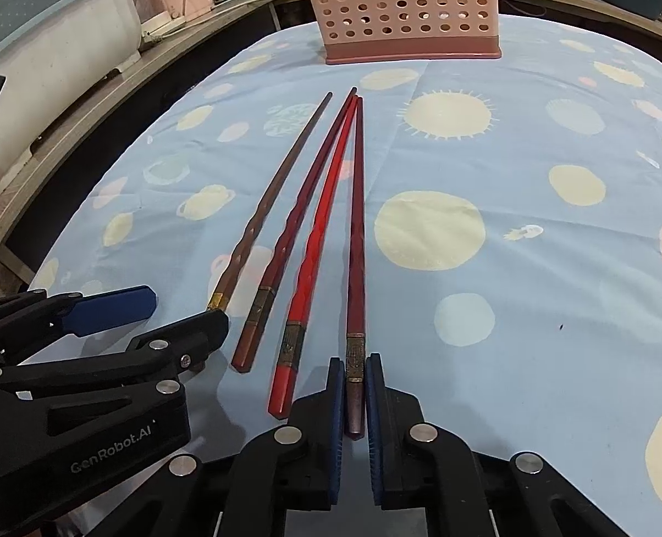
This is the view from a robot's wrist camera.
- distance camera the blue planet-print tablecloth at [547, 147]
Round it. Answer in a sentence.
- By my estimate, the blue planet-print tablecloth at [547, 147] is 0.17 m from the camera.
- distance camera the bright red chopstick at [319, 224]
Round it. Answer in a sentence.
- By my estimate, the bright red chopstick at [319, 224] is 0.18 m from the camera.
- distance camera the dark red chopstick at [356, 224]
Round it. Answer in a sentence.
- By my estimate, the dark red chopstick at [356, 224] is 0.17 m from the camera.
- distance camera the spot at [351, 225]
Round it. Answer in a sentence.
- By my estimate, the spot at [351, 225] is 0.17 m from the camera.
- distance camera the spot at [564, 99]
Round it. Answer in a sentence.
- By my estimate, the spot at [564, 99] is 0.20 m from the camera.
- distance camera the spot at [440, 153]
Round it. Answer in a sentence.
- By my estimate, the spot at [440, 153] is 0.19 m from the camera.
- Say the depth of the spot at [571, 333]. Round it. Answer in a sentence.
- The spot at [571, 333] appears at a camera distance of 0.11 m.
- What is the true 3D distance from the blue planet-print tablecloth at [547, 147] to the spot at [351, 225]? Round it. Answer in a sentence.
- The distance separating the blue planet-print tablecloth at [547, 147] and the spot at [351, 225] is roughly 0.13 m.
